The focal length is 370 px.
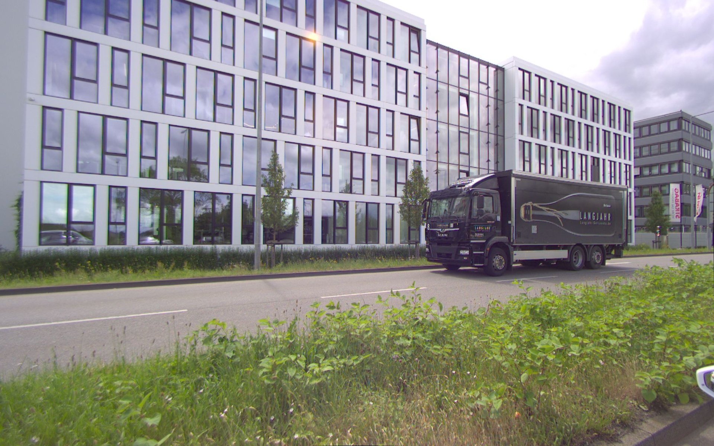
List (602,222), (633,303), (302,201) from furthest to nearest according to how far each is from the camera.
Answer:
(302,201) > (602,222) > (633,303)

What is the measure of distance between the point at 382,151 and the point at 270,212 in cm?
1231

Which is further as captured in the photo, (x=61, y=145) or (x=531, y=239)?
(x=61, y=145)

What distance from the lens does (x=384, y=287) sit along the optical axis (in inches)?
356

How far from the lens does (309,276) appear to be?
11.0 meters

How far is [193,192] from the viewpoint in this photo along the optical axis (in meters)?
21.3

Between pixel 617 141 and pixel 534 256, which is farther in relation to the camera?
pixel 617 141

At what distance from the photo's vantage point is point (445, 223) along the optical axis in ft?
42.3

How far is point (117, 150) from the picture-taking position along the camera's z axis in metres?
19.3

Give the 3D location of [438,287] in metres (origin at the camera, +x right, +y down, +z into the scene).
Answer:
(1.99, 1.50, 9.24)

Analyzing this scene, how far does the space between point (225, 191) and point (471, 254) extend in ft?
51.7

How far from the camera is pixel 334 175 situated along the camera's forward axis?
2587 centimetres

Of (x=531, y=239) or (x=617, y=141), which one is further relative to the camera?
(x=617, y=141)

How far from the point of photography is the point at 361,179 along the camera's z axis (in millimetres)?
27340

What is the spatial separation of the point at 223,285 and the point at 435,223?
25.4ft

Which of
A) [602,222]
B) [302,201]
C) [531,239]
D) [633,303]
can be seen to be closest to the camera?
[633,303]

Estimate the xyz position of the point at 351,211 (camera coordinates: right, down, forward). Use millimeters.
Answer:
(-566, -975, 26486)

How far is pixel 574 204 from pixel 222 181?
18.3 meters

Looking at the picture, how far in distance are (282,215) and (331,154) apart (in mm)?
8001

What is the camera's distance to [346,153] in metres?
28.3

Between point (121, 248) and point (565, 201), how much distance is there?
20368 millimetres

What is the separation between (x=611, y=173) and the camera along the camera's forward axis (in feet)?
154

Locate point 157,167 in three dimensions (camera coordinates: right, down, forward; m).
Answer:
(-11.11, -3.08, 20.12)
